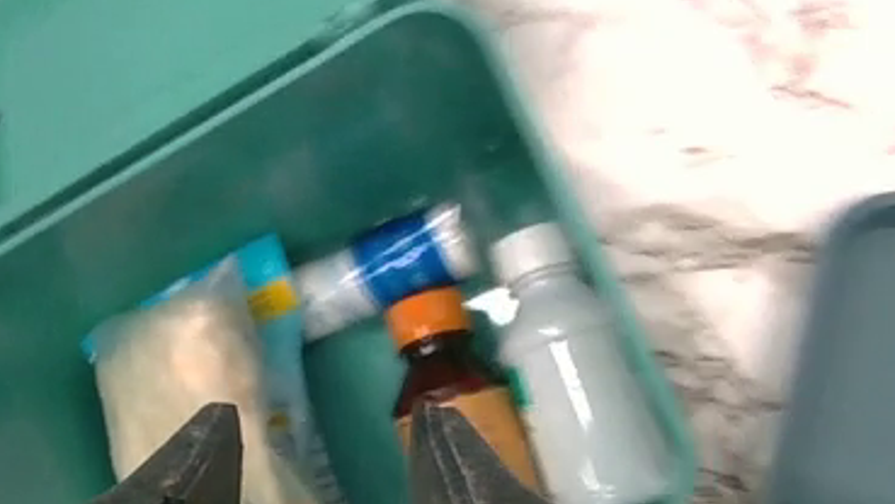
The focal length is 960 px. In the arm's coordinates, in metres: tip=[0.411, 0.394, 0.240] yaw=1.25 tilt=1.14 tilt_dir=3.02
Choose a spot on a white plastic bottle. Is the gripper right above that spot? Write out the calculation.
White plastic bottle: at (597, 444)
Going straight down, the gripper lands at: (552, 468)
Error right in the picture ≈ 0.016 m
Error up in the picture ≈ 0.007 m
Picture right, in the arm's axes = (cos(yaw), sin(yaw)) = (cos(1.25), sin(1.25)) = (0.315, 0.949)
Picture up, in the arm's axes = (-sin(yaw), cos(yaw)) = (-0.949, 0.315)
Move = error right × picture right + error up × picture up = 0.016 × (0.315, 0.949) + 0.007 × (-0.949, 0.315) = (-0.002, 0.017) m
Goal = tip + move = (0.411, 0.394) + (-0.002, 0.017) = (0.409, 0.411) m
Distance to move = √((-0.002)² + 0.017²) = 0.017 m
Lined up (within 0.02 m)? 0.017 < 0.02, so yes
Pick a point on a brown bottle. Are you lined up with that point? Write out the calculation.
Brown bottle: at (430, 325)
Going straight down, the gripper lands at: (552, 468)
Error right in the picture ≈ -0.041 m
Error up in the picture ≈ 0.051 m
Picture right, in the arm's axes = (cos(yaw), sin(yaw)) = (cos(1.25), sin(1.25)) = (0.315, 0.949)
Picture up, in the arm's axes = (-sin(yaw), cos(yaw)) = (-0.949, 0.315)
Move = error right × picture right + error up × picture up = -0.041 × (0.315, 0.949) + 0.051 × (-0.949, 0.315) = (-0.061, -0.023) m
Goal = tip + move = (0.411, 0.394) + (-0.061, -0.023) = (0.350, 0.371) m
Distance to move = √((-0.061)² + (-0.023)²) = 0.065 m
Lined up (within 0.02 m)? 0.065 ≥ 0.02, so no
